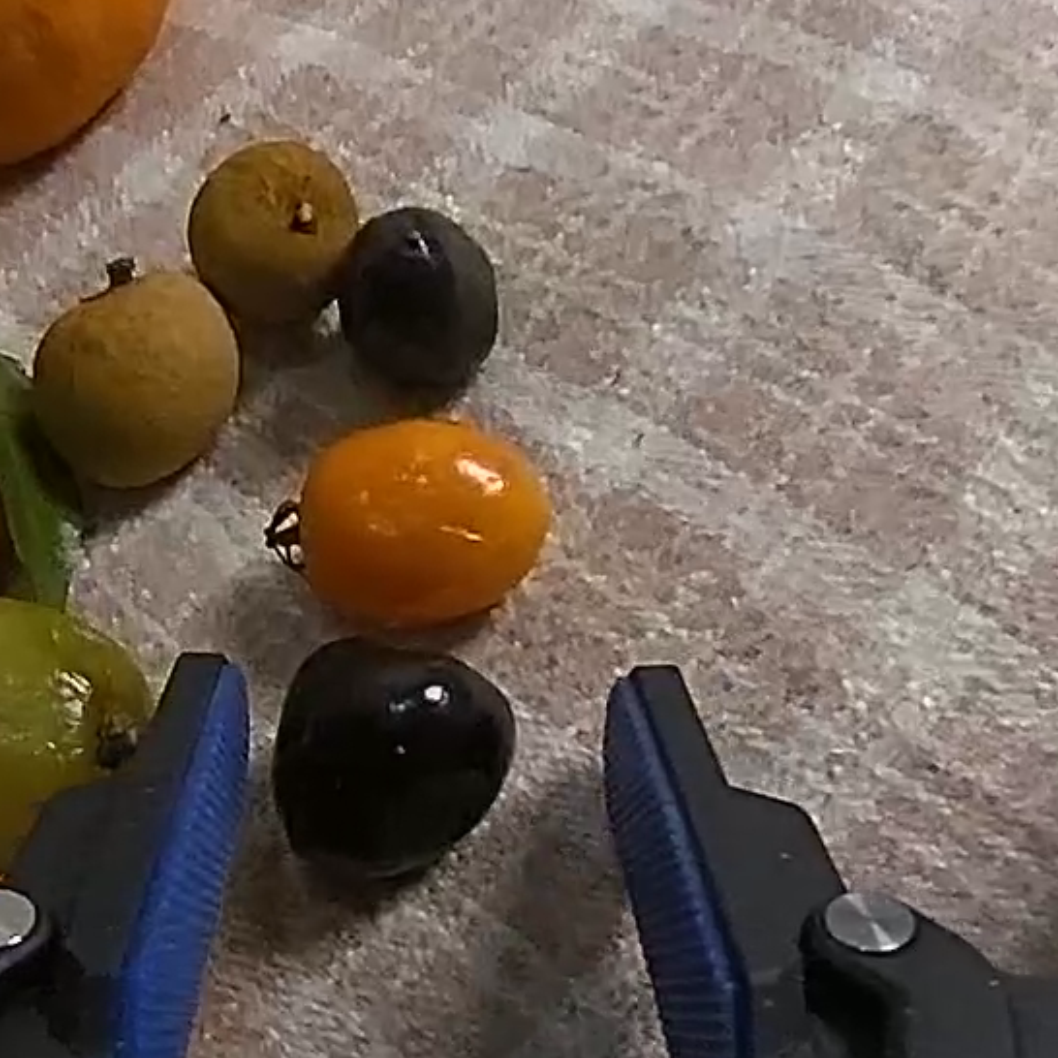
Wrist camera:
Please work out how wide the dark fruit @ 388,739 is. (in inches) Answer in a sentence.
The real-world width of the dark fruit @ 388,739 is close to 0.9 inches.
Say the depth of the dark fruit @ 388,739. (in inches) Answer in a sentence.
Relative to the camera, the dark fruit @ 388,739 sits at a depth of 4.5 inches.
